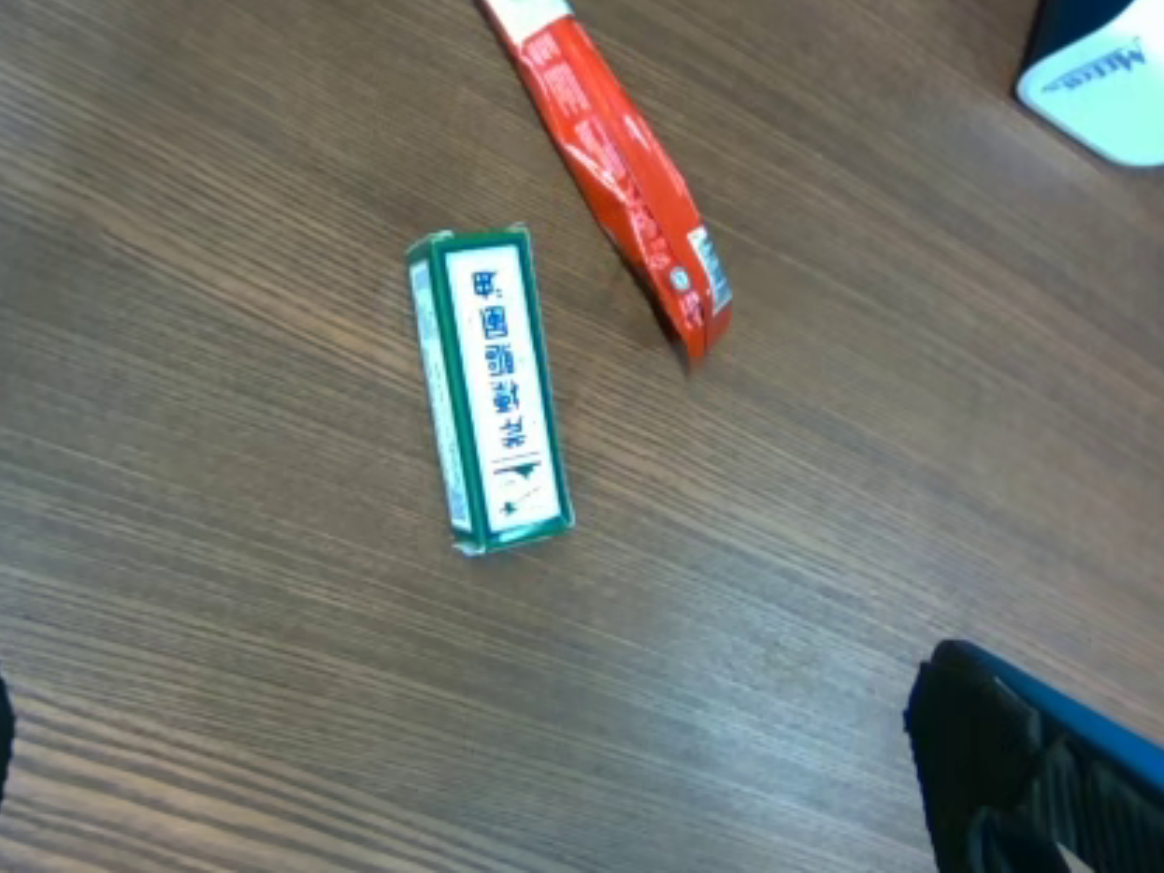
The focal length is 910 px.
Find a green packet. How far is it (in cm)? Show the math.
Pixel: (472, 279)
Endpoints: (465, 237), (515, 544)
Apparent span = √((515 - 465)² + (544 - 237)²) = 311 px
Real span ≈ 9.3 cm
Distance = focal length · real span / apparent span = 910 · 9.3 / 311 = 27.2 cm
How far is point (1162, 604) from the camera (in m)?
0.41
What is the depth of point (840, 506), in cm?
34.7
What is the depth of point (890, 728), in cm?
35.2
